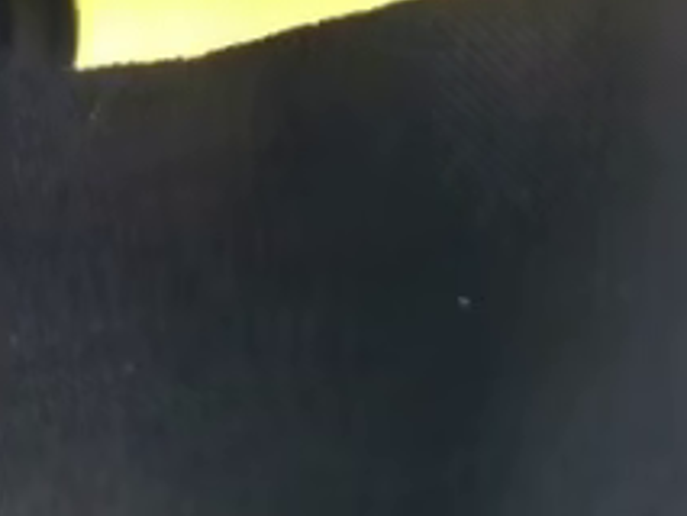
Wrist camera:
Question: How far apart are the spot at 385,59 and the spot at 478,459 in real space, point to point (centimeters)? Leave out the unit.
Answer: 9.1

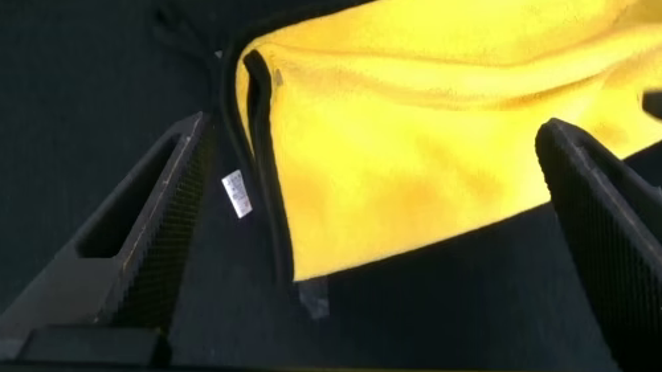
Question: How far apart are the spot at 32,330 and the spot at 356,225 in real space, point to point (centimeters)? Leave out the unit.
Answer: 17.2

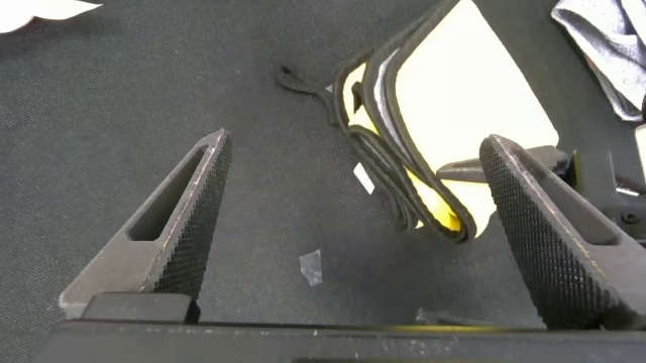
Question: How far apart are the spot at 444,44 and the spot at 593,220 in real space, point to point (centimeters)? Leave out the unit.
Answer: 18.6

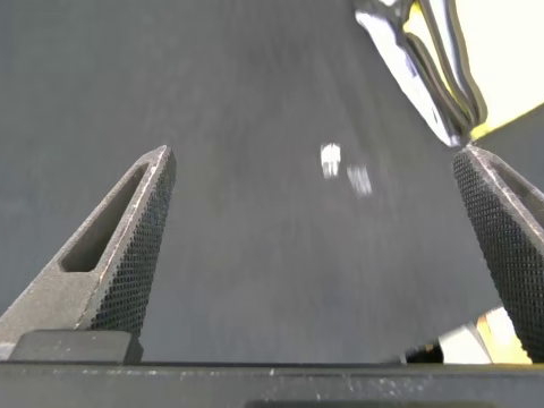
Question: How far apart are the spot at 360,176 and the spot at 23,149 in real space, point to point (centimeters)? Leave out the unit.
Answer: 31.6

